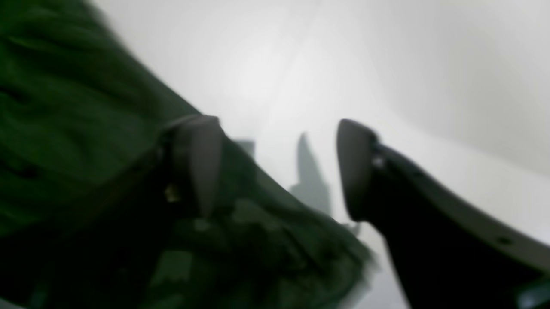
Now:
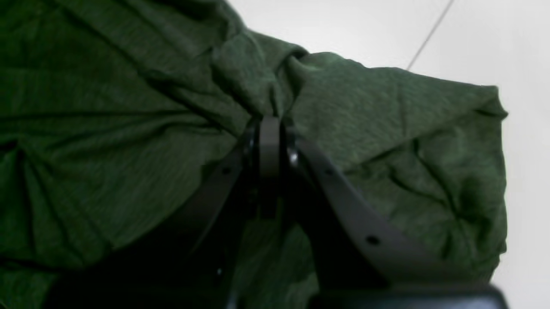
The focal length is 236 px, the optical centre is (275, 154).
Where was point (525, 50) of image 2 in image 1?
[377, 61]
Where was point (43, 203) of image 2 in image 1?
out of view
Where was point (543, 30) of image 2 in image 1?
[394, 40]
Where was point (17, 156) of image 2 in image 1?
out of view
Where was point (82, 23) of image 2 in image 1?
out of view
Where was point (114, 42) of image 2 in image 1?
out of view
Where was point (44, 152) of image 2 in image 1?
out of view
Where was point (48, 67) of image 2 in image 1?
out of view
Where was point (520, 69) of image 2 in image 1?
[374, 79]
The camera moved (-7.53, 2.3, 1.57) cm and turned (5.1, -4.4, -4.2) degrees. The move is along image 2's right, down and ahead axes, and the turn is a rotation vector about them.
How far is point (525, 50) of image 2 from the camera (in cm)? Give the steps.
In image 1: (377, 61)
Lens distortion: too large to triangulate
Estimated depth ≈ 15.3 cm
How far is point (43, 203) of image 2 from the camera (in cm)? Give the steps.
In image 1: out of view, so can't triangulate
Estimated depth ≈ 13.5 cm
